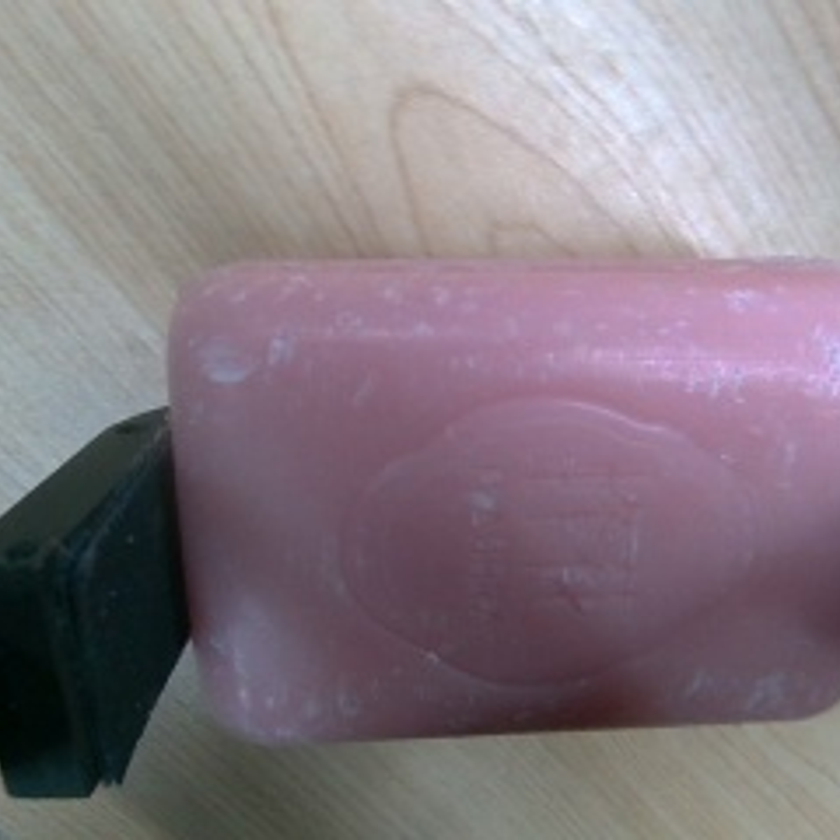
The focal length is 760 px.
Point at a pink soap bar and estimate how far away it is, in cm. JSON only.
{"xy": [537, 467], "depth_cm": 6.8}
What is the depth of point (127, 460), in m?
0.07
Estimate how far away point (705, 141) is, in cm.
10.7
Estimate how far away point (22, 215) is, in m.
0.10
